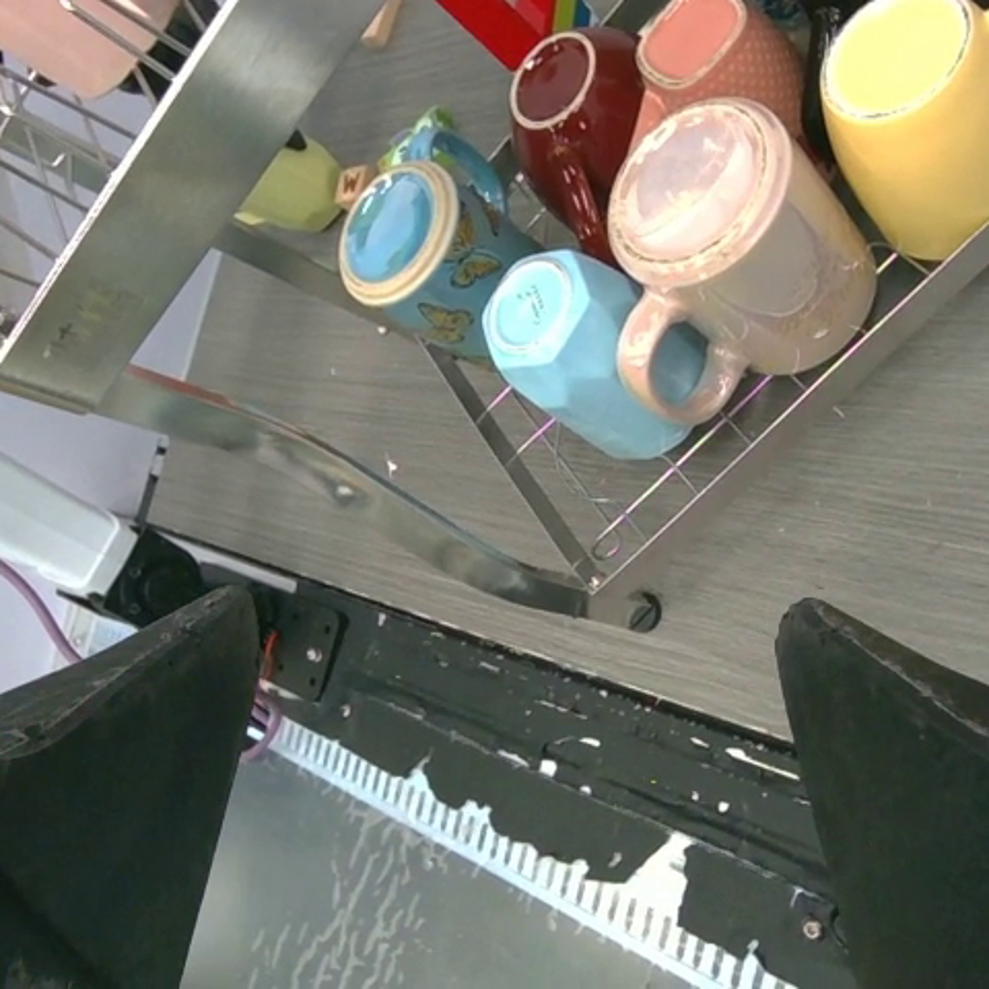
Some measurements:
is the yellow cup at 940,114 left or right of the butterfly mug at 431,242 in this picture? Right.
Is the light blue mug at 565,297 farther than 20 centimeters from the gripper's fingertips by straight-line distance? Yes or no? Yes.
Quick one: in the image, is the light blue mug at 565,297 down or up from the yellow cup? Down.
